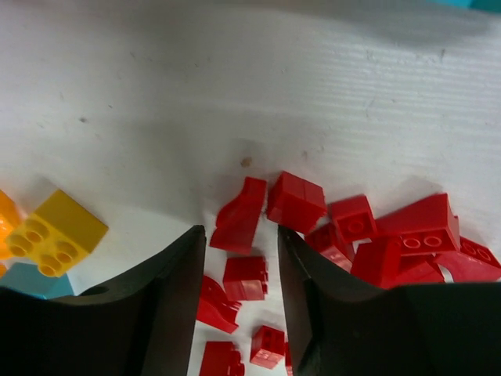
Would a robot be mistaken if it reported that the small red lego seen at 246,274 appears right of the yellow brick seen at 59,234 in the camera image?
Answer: no
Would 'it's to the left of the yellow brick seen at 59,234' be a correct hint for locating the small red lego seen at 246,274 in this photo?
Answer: no
